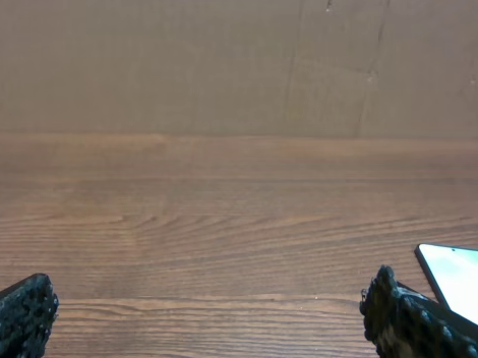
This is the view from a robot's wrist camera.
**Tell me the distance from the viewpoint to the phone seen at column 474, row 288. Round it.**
About 12 inches from the camera.

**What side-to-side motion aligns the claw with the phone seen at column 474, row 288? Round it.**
From here, 10 inches to the right.

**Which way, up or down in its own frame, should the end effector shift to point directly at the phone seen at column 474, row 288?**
You'd move down.

